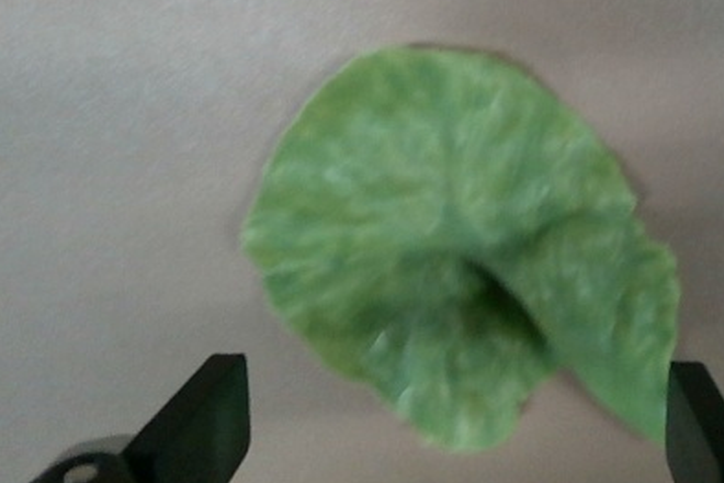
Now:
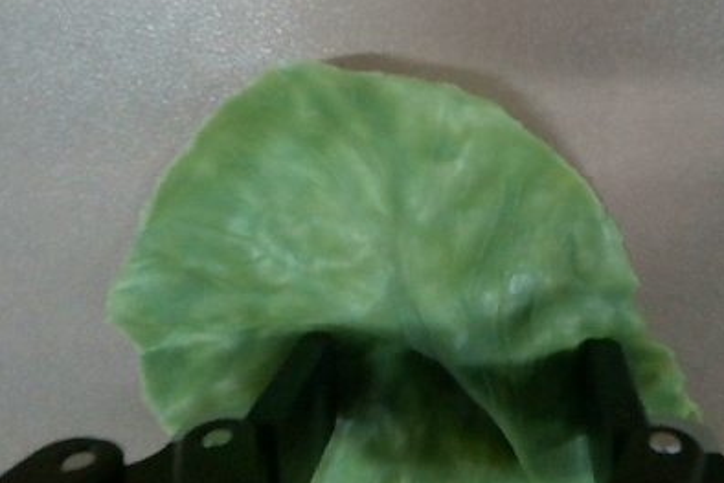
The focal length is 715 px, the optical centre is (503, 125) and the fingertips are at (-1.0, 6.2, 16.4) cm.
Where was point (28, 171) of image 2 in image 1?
[170, 148]
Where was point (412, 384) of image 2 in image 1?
[457, 280]
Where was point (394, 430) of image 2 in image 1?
[453, 317]
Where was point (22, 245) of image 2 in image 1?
[170, 200]
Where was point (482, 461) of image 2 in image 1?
[518, 340]
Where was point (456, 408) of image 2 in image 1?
[492, 297]
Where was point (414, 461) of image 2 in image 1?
[469, 340]
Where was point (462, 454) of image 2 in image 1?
[503, 335]
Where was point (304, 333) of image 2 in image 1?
[380, 255]
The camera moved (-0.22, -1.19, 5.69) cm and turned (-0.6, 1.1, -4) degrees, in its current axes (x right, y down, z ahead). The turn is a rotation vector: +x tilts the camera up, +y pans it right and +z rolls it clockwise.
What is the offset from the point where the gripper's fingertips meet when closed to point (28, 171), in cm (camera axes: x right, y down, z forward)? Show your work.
In image 1: (170, 148)
Lens distortion: small
Without the rotation = (170, 148) rotated by (0.6, -1.1, 4) degrees = (153, 117)
Disparity in x = 153 - 28 = 125 px
Pixels from centre = 153 - 503 = -350 px
Depth = (focal length * move right - pixels from centre * move ahead) / disparity = (715 * (-0.22) - (-350) * 5.69) / 125 = (-157.3 - (-1991.5)) / 125 = 1834.2 / 125 = 14.7 cm
Right of the camera = (x - centre x) * depth / focal length = (28 - 503) * 14.7 / 715 = -9.8 cm
Down from the camera = (y - centre y) * depth / focal length = (171 - 125) * 14.7 / 715 = 0.9 cm
Offset = (right, down, depth) - fingertips = (-9.8, 0.9, 14.7) - (-1.0, 6.2, 16.4) = (-8.8, -5.3, -1.7) cm
Is that point where the fingertips would close? no
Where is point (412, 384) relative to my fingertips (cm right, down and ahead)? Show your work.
In image 1: (457, 280)
Lens distortion: small
Without the rotation = (457, 280) rotated by (0.6, -1.1, 4) degrees = (433, 268)
Disparity in y = 268 - 384 = -116 px
Pixels from centre = 268 - 125 = 143 px
Depth = (focal length * move down - pixels from centre * move ahead) / disparity = (715 * (-1.19) - 143 * 5.69) / (-116) = (-850.85 - 813.67) / (-116) = -1664.52 / (-116) = 14.3 cm
Right of the camera = (x - centre x) * depth / focal length = (412 - 503) * 14.3 / 715 = -1.8 cm
Down from the camera = (y - centre y) * depth / focal length = (384 - 125) * 14.3 / 715 = 5.2 cm
Offset = (right, down, depth) - fingertips = (-1.8, 5.2, 14.3) - (-1.0, 6.2, 16.4) = (-0.8, -1.0, -2.1) cm
Is that point where the fingertips would close? maybe
